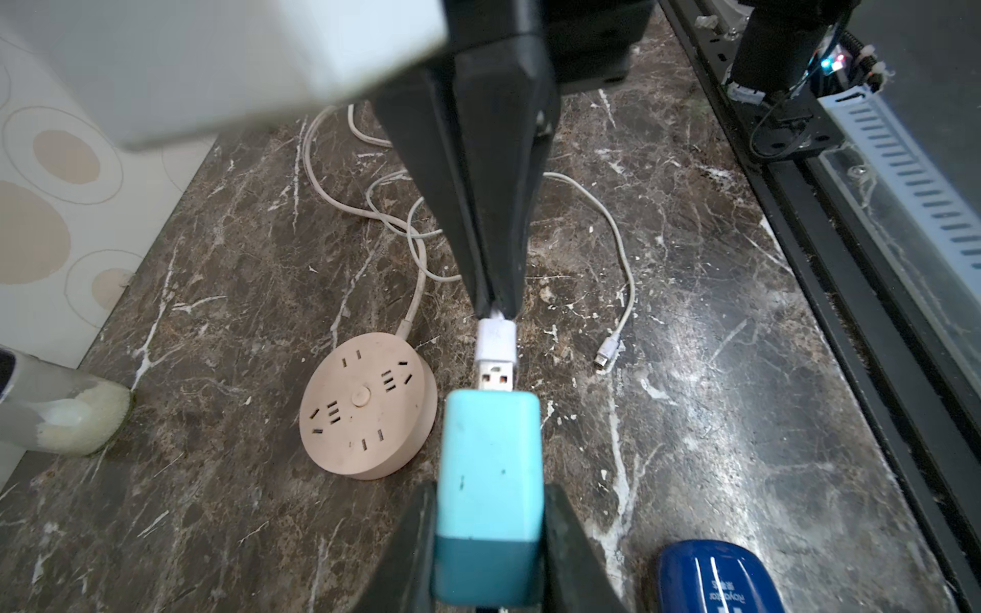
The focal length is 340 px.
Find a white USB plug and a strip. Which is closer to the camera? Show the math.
White USB plug: pixel (496, 361), depth: about 12.2 cm
Strip: pixel (366, 412), depth: about 25.2 cm
Comparison: 12.2 < 25.2
Answer: white USB plug
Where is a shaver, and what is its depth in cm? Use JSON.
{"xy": [716, 578], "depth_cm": 17.1}
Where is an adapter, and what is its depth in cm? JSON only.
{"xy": [491, 455], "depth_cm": 8.5}
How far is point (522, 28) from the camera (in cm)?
7.9
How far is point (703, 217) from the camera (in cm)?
30.7
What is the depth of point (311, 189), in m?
0.448
